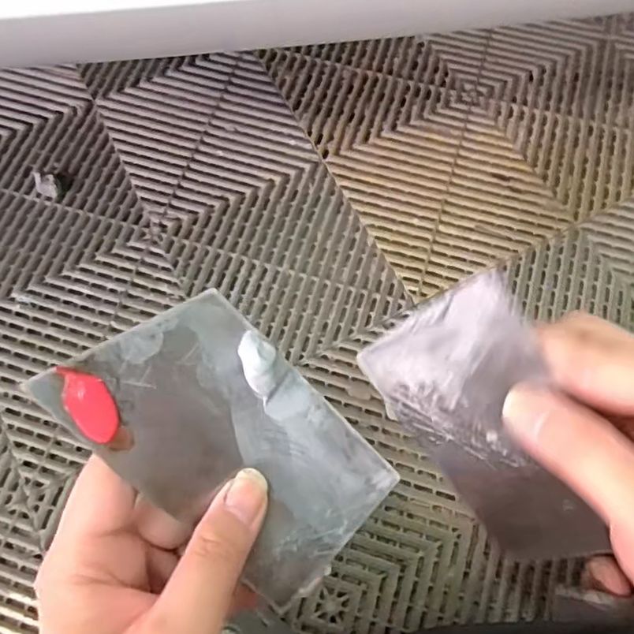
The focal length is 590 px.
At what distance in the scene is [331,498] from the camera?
0.247 meters

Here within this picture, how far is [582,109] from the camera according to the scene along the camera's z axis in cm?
69.4

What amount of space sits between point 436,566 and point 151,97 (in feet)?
1.927

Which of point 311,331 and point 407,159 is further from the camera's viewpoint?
point 407,159

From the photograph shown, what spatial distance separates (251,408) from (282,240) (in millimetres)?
410

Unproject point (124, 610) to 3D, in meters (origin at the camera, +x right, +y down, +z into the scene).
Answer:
(-0.068, 0.103, 0.207)

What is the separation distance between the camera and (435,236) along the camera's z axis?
632 millimetres

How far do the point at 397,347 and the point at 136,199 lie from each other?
18.84 inches

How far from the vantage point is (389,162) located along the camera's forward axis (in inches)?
26.25

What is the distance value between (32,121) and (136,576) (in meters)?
0.606

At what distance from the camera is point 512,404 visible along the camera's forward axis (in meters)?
0.227

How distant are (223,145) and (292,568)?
53.2cm

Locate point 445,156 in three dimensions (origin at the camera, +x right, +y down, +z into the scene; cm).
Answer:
(14.5, -18.2, 66.8)

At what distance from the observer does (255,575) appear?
23.7 centimetres

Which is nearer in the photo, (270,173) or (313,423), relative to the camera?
(313,423)

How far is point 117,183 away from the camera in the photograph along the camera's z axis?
64.4cm

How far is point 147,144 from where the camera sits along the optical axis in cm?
66.4

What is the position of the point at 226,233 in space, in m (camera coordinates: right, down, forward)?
(-0.096, -0.090, 0.630)

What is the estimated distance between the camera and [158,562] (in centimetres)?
23.7

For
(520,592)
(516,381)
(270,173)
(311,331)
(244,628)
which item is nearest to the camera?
(516,381)

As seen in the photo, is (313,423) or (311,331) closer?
(313,423)

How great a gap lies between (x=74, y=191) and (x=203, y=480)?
1.645 ft

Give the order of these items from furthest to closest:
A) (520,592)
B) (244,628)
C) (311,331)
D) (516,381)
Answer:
(311,331)
(520,592)
(244,628)
(516,381)
